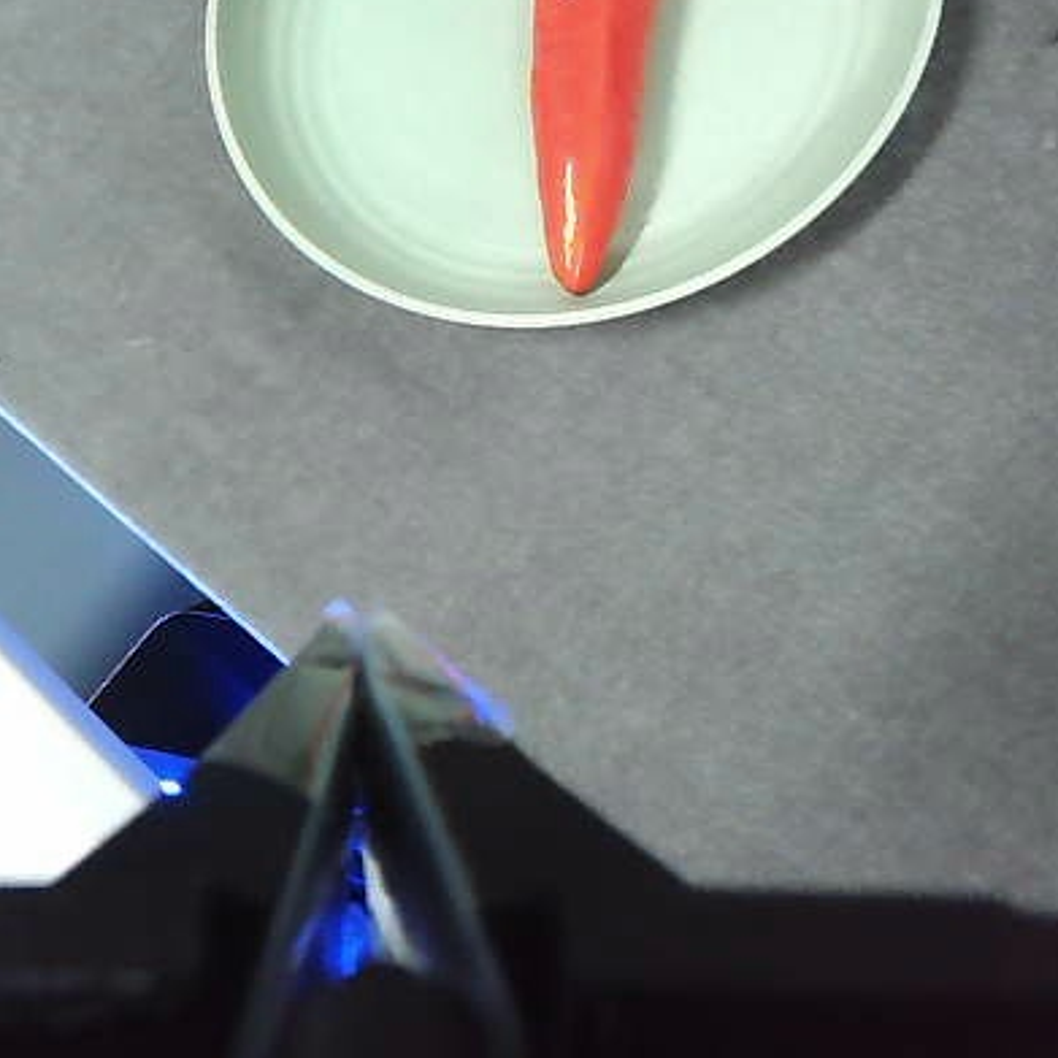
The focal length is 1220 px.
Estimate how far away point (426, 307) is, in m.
0.33
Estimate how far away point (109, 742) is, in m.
0.34
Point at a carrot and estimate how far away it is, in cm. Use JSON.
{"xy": [596, 12], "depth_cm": 31.9}
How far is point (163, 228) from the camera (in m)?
0.38
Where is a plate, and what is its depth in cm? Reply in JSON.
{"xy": [372, 69], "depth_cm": 37.0}
